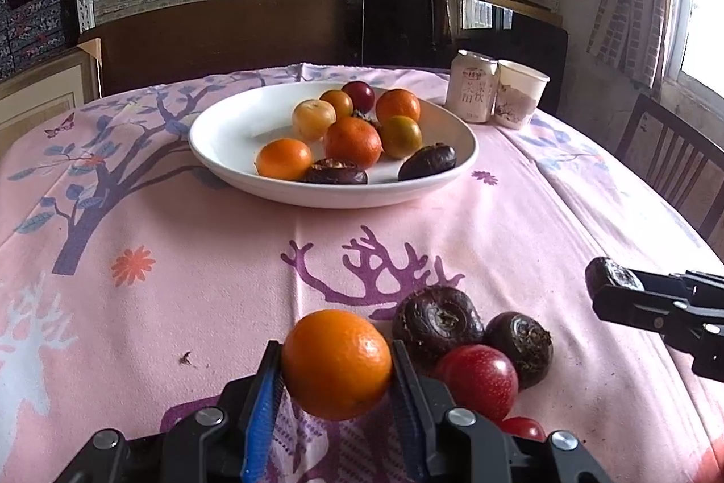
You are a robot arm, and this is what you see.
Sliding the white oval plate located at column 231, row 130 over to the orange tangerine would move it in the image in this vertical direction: down.
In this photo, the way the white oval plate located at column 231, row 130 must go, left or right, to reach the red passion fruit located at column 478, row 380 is right.
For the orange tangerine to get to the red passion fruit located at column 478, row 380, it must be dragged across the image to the right.
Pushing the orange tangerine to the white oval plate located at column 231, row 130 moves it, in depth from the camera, farther
